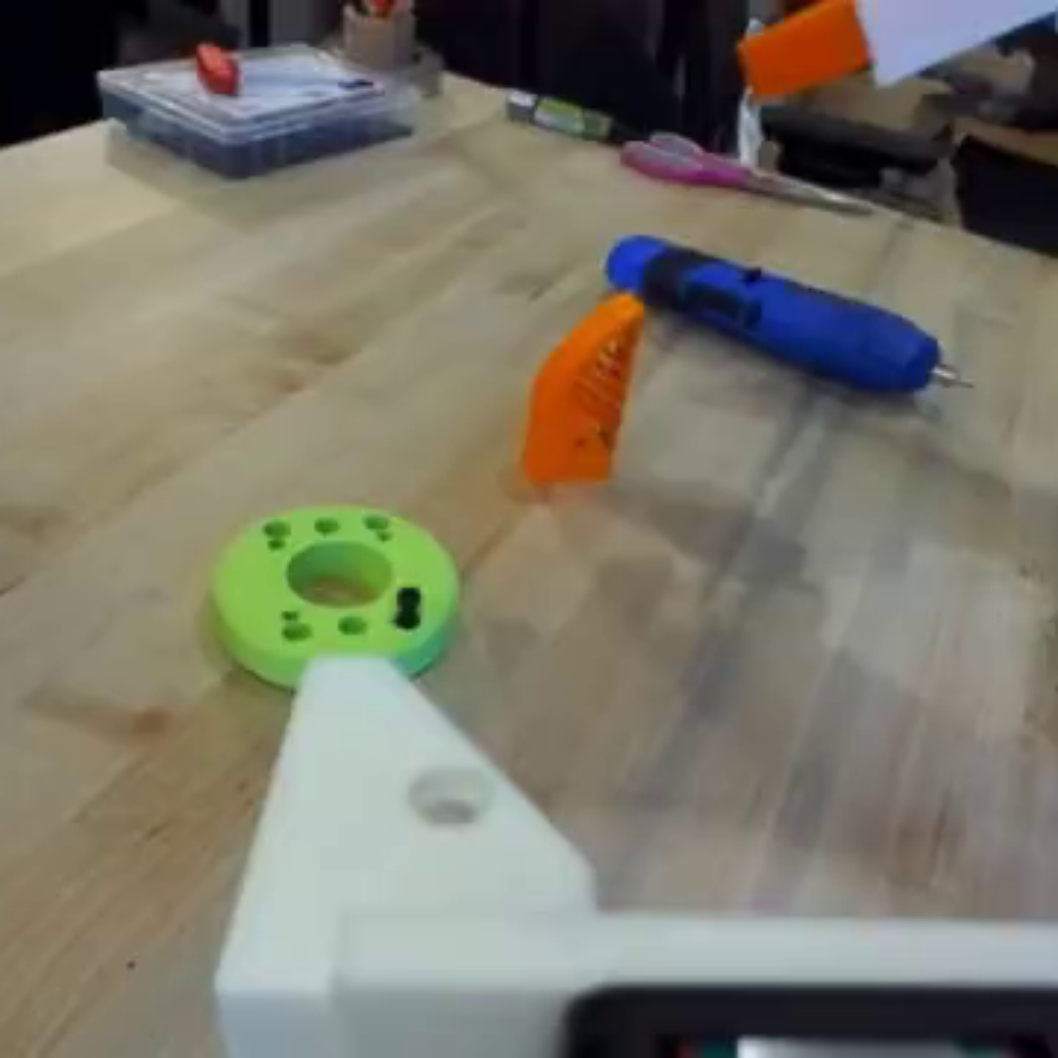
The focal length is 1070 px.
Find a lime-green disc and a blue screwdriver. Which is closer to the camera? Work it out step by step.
Lime-green disc: pixel (333, 577), depth ≈ 41.0 cm
Blue screwdriver: pixel (836, 336), depth ≈ 59.8 cm
Depths: 41.0 < 59.8
Closer to the camera: lime-green disc
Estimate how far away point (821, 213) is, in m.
0.862
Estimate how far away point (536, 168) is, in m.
0.830
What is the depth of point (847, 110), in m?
1.436
